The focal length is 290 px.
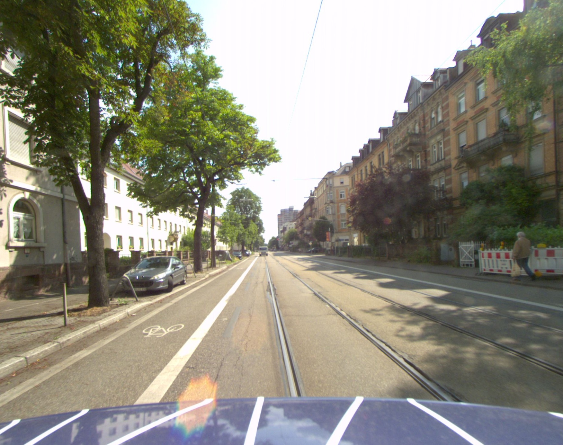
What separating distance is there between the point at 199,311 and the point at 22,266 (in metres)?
7.34

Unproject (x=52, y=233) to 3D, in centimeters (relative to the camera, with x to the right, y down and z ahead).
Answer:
(-955, 45, 1149)

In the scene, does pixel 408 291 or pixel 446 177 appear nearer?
pixel 408 291

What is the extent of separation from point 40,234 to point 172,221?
3620cm

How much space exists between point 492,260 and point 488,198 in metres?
11.0

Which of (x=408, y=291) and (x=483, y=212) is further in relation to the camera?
(x=483, y=212)

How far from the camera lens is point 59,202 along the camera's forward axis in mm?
12197

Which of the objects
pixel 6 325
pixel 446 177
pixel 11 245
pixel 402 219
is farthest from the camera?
pixel 446 177

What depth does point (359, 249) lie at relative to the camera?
116 ft

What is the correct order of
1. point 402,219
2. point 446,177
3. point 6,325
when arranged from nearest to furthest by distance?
point 6,325 < point 402,219 < point 446,177

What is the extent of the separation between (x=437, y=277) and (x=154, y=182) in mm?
16915

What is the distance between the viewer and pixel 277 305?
8474 mm

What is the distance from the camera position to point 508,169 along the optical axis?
20630 mm

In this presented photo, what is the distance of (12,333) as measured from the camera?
573cm

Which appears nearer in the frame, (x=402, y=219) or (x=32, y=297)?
(x=32, y=297)

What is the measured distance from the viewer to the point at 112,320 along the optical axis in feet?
22.3

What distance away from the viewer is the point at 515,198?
1981 cm

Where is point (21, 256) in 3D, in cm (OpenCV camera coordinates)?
(-941, 123, 984)

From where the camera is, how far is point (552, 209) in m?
19.2

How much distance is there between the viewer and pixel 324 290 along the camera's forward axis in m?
11.0

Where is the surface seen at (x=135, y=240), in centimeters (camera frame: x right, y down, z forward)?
(-1682, 208, 3228)

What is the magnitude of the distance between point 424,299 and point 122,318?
836 cm

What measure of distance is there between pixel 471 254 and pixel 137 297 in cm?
1713
